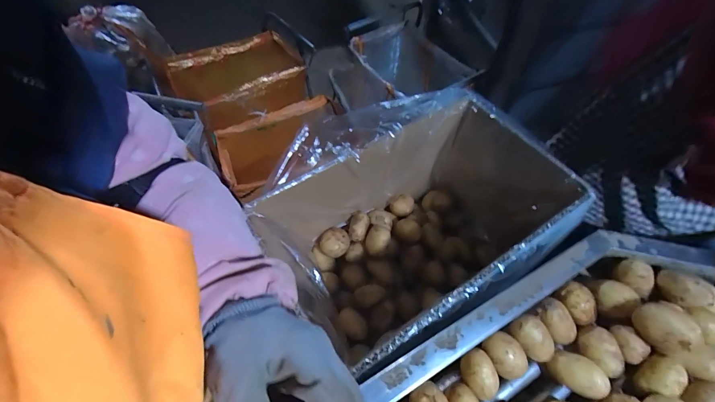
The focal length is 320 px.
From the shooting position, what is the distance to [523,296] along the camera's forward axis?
1.096 feet

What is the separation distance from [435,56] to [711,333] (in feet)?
2.523

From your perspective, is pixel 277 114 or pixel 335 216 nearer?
pixel 335 216

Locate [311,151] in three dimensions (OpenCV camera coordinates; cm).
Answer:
(-6.9, -7.4, 47.8)

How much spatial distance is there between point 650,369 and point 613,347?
0.044 m

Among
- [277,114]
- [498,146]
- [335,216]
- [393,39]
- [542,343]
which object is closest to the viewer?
[542,343]

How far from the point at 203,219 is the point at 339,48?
1906 mm

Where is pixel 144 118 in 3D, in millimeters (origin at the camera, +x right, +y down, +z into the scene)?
(-197, -76, 297)

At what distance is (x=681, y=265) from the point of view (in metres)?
0.366

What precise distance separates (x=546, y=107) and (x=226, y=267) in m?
1.097

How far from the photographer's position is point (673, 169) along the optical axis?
1.597ft

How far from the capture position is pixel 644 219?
24.73 inches

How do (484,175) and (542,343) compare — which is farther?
(484,175)

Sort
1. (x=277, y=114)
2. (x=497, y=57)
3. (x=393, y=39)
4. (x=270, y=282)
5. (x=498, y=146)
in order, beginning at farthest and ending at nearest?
1. (x=497, y=57)
2. (x=393, y=39)
3. (x=277, y=114)
4. (x=498, y=146)
5. (x=270, y=282)

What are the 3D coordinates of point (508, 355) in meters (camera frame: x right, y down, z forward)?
(0.151, 0.154, 0.322)

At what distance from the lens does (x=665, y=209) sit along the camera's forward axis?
1.900 ft

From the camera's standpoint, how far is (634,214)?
0.623 meters

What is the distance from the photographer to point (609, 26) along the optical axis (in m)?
0.804

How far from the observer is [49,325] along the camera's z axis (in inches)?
4.55

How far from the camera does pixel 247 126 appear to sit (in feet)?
2.370

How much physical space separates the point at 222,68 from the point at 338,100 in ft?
2.078

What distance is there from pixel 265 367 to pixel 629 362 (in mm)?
381

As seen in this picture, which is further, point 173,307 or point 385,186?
point 385,186
